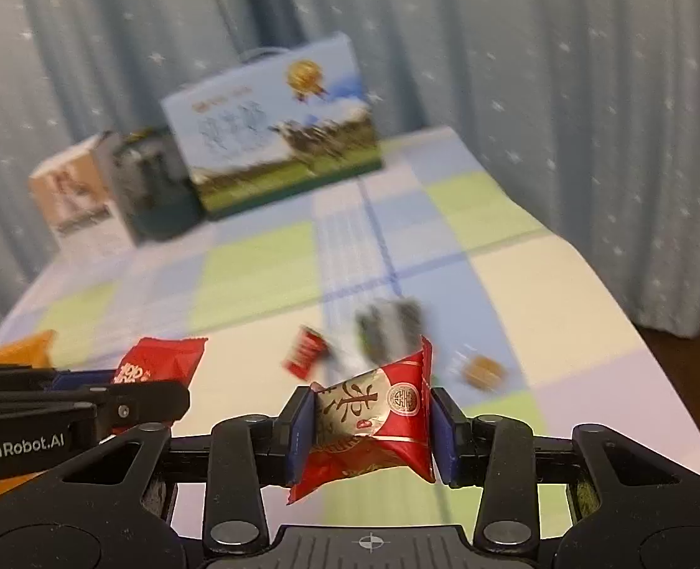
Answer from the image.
Checking: how far is the spot at column 363, row 230 from my camera right now, in m?
=> 0.544 m.
What distance separates the spot at column 374, row 324 from the camera, in m?
=> 0.377 m.
Between the spot at column 650, row 282 and the spot at column 241, row 475, how far is it, in m?
=> 1.335 m.
